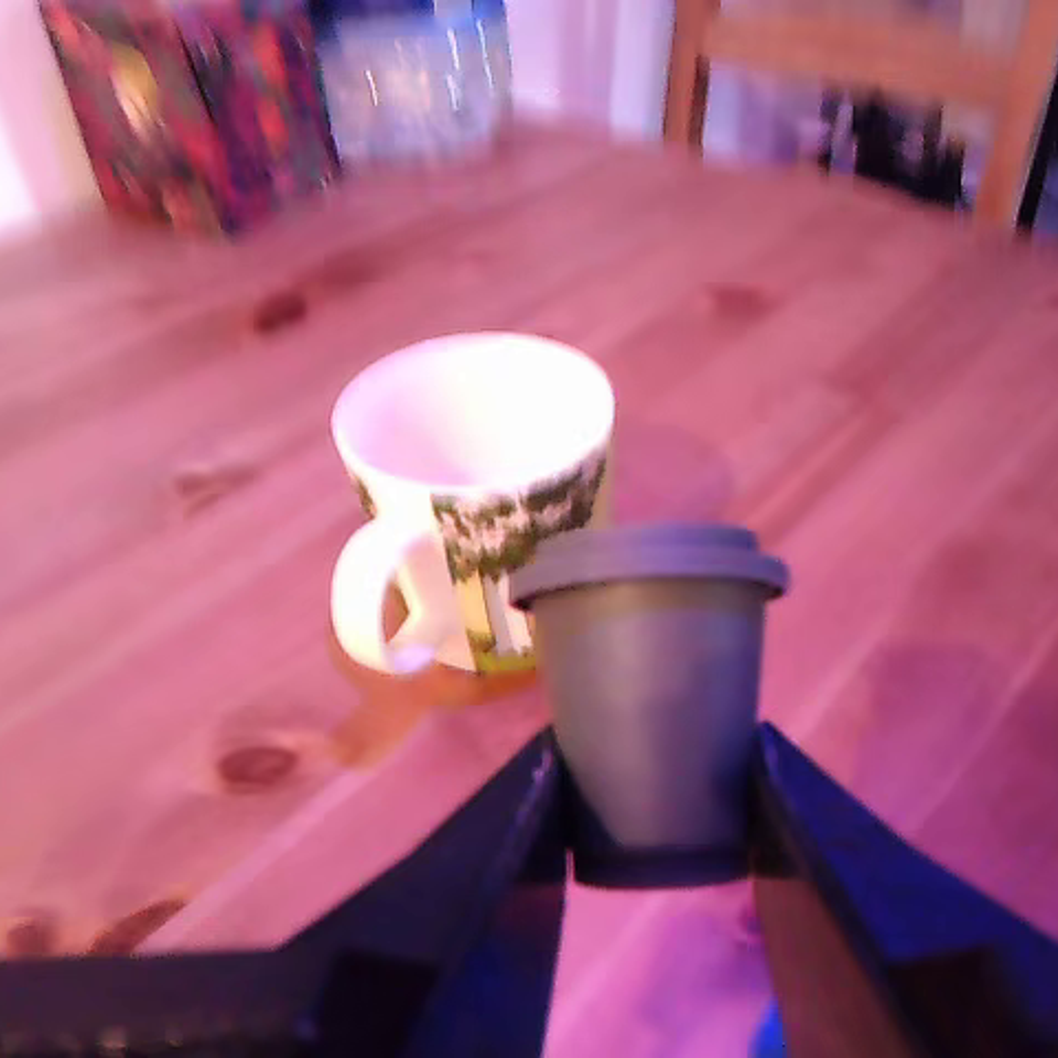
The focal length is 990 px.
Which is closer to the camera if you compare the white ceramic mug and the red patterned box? The white ceramic mug
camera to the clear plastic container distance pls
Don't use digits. Sixty-three centimetres
